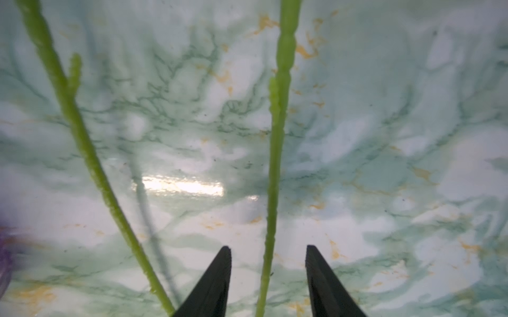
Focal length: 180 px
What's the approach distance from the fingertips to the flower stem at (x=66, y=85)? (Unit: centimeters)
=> 2.1cm.
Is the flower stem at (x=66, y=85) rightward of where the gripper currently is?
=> Nope
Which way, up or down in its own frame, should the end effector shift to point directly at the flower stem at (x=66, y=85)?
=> Up.
